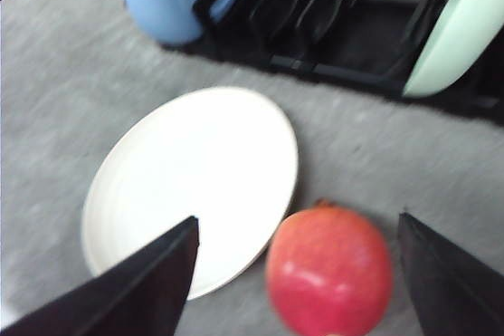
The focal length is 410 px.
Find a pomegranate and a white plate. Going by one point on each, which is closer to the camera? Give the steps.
Pomegranate: pixel (328, 267), depth ≈ 22.5 cm
White plate: pixel (212, 156), depth ≈ 38.7 cm
Compare the depths: 22.5 < 38.7
Answer: pomegranate
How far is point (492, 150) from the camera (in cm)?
30.6
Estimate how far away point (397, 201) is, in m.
0.307
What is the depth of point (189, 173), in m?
0.384
